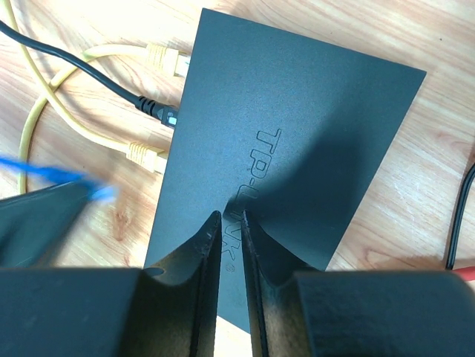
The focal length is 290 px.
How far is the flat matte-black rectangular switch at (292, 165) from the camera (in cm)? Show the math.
Real span ≈ 9.6 cm
Opposite edges: (173, 137), (368, 184)
Span in pixels = √((368 - 173)² + (184 - 137)²) = 201 px
Distance from the camera = focal length · real span / span in pixels = 290 · 9.6 / 201 = 13.9 cm
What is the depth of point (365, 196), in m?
0.148
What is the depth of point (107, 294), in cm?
3.2
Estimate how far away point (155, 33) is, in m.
0.167
